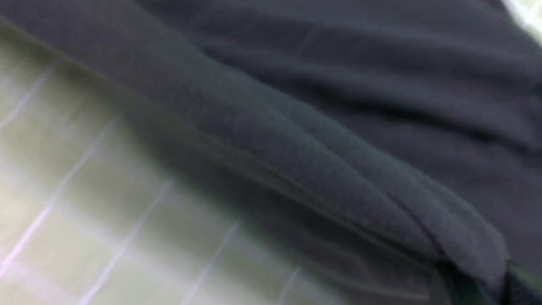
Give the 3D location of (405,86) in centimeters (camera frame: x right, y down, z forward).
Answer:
(8.3, -4.1, 29.4)

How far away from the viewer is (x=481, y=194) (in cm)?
29.0

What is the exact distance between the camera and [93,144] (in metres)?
0.293

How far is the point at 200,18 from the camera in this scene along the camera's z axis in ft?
0.966

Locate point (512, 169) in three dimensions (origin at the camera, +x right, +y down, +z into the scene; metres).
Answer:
(0.152, 0.010, 0.295)

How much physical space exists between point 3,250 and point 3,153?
56mm

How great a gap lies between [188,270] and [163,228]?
0.030 metres

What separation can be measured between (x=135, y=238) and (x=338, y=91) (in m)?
0.150

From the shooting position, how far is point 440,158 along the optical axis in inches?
11.44

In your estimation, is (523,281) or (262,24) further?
(262,24)

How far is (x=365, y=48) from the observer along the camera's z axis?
296mm

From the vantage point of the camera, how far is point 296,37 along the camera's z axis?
295mm

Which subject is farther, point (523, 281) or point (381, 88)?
point (381, 88)

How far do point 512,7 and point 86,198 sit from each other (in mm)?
311

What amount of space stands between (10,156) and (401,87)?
0.234 metres

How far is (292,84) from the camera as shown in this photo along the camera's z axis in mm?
290

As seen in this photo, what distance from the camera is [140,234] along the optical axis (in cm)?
28.7

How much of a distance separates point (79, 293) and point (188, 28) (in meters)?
0.166

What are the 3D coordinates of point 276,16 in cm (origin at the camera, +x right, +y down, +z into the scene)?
(0.3, -8.2, 29.6)

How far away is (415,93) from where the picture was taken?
0.962 feet
